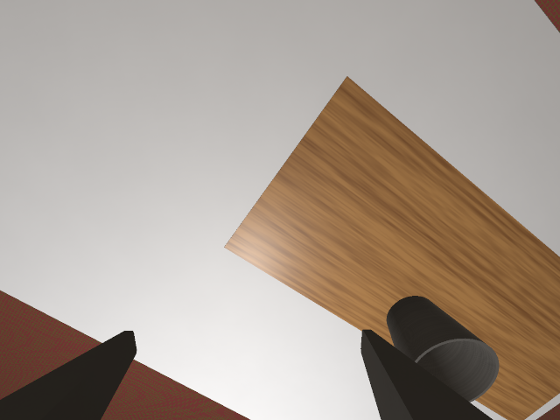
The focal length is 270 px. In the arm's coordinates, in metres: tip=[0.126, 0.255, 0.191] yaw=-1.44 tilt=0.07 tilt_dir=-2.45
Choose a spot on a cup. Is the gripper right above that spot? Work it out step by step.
Cup: pixel (447, 360)
Spot straight below the gripper: (261, 212)
Gap right in the image ≈ 0.211 m
Gap up in the image ≈ -0.172 m
Image right, in the arm's axes = (cos(yaw), sin(yaw)) = (cos(-1.44), sin(-1.44)) = (0.130, -0.991)
Image up, in the arm's axes = (-sin(yaw), cos(yaw)) = (0.991, 0.130)
Move = gap right × image right + gap up × image up = 0.211 × (0.130, -0.991) + (-0.172) × (0.991, 0.130) = (-0.143, -0.231) m
New position = tip + move = (0.126, 0.255) + (-0.143, -0.231) = (-0.017, 0.024) m
Length of the move = √((-0.143)² + (-0.231)²) = 0.272 m
Lined up (within 0.02 m)? 0.272 ≥ 0.02, so no
